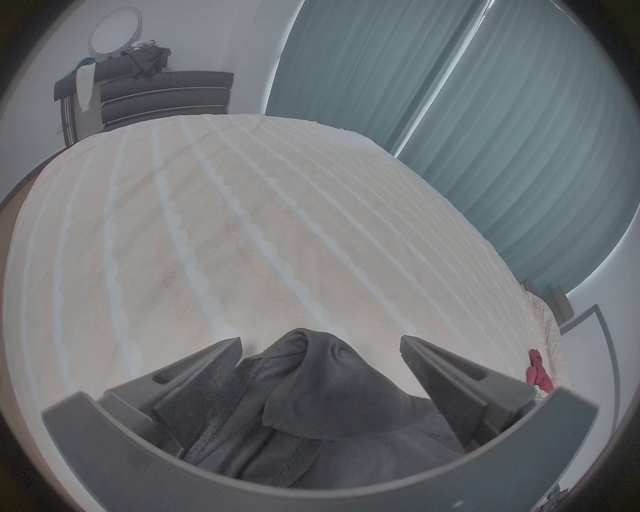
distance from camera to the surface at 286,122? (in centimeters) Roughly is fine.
Approximately 56 centimeters.
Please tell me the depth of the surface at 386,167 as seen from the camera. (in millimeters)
Approximately 611 millimeters.
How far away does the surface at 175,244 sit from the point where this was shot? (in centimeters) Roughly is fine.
Approximately 14 centimeters.
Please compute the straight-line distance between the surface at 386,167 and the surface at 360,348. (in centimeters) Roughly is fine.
Approximately 67 centimeters.
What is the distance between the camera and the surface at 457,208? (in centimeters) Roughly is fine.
Approximately 100 centimeters.
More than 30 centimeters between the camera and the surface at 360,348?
No.
